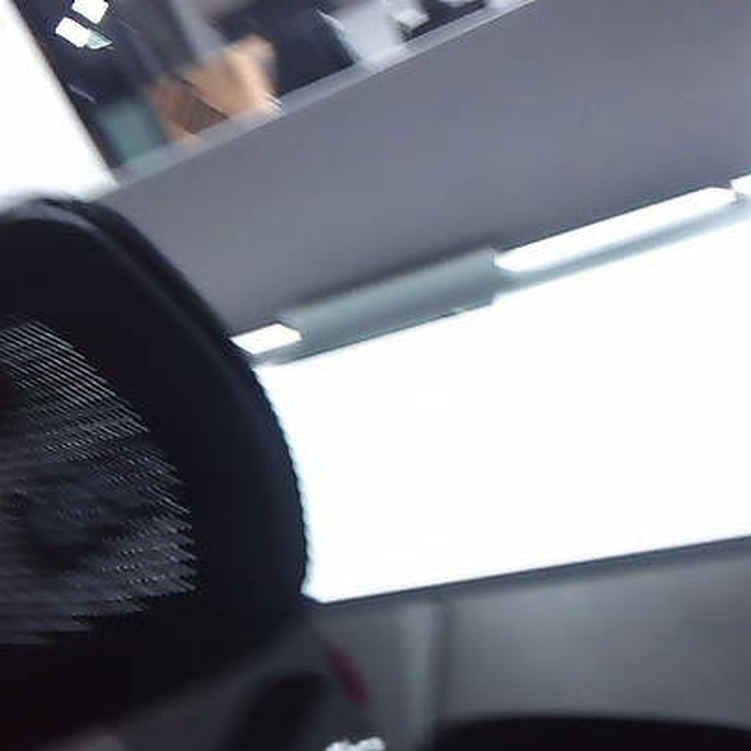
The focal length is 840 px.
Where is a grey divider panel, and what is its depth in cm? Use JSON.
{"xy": [500, 168], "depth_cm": 123.4}
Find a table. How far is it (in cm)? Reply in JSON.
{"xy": [628, 409], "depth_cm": 86.5}
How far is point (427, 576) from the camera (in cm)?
75.1
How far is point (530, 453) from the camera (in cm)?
86.2
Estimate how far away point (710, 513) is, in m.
0.682
